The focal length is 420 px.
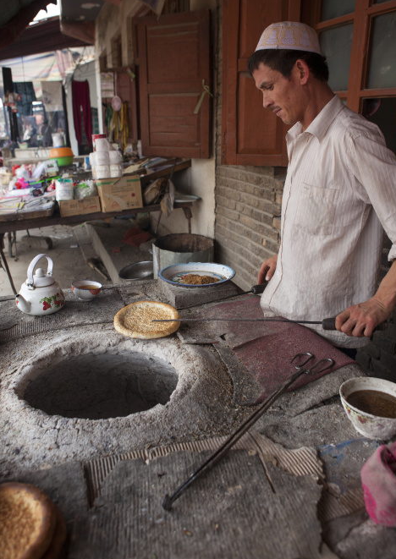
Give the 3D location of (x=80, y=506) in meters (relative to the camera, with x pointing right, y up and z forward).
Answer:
(-0.35, -0.69, 1.28)

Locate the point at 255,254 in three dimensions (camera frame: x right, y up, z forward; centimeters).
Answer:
(55, 23, 403)

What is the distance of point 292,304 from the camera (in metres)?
2.10

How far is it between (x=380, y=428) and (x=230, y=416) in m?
0.55

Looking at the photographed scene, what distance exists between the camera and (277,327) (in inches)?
85.9

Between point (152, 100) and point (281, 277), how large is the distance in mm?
3483

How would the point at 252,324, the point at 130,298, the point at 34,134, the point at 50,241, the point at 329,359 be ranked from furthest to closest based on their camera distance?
the point at 34,134, the point at 50,241, the point at 130,298, the point at 252,324, the point at 329,359

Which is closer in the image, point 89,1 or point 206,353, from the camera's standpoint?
point 206,353

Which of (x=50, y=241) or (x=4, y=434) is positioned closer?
(x=4, y=434)

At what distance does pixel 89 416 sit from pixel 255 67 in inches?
90.5

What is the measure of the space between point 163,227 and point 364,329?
5333 mm

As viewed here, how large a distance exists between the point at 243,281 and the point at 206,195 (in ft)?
4.08

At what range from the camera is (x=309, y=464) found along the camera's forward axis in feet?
4.64

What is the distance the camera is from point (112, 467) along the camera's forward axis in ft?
4.67

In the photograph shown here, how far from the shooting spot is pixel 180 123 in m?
4.65

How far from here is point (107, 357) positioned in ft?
7.86

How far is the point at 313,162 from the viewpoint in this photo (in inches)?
73.0

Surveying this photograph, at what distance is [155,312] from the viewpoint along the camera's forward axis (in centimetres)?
246

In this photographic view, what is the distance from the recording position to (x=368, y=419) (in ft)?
4.72

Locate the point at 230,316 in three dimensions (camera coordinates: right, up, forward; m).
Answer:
(0.18, -0.21, 2.39)

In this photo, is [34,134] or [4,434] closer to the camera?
[4,434]

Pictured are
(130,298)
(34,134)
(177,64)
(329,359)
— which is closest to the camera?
(329,359)

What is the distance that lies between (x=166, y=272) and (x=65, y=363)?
0.97 metres
